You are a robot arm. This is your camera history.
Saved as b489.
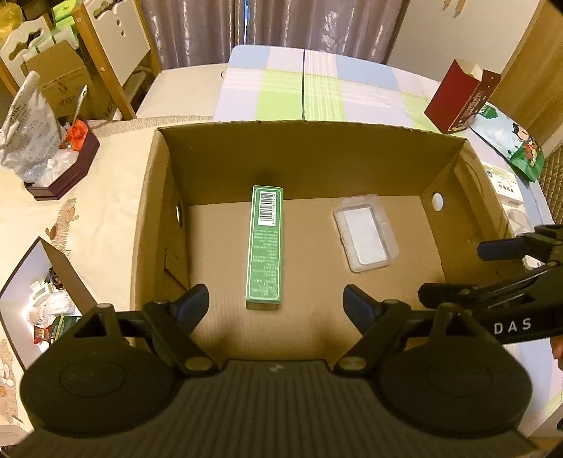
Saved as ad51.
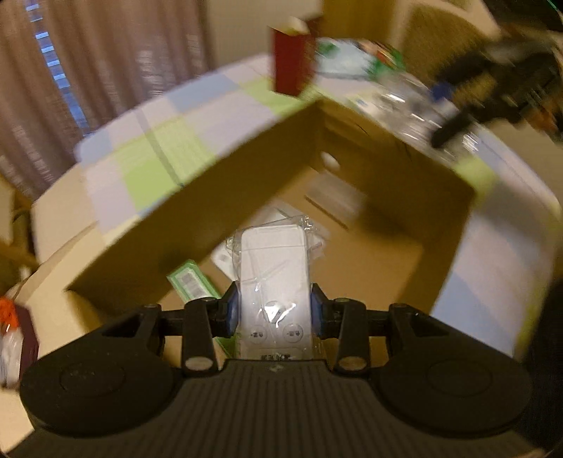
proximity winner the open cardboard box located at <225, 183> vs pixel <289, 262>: Pixel <289, 262>
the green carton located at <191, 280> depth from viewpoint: 23.1 cm
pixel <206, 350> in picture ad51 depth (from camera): 6.6 cm
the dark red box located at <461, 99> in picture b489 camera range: 34.5 cm
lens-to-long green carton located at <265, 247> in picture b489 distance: 23.1 cm
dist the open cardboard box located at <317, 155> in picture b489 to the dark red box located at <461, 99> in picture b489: 34.3 cm
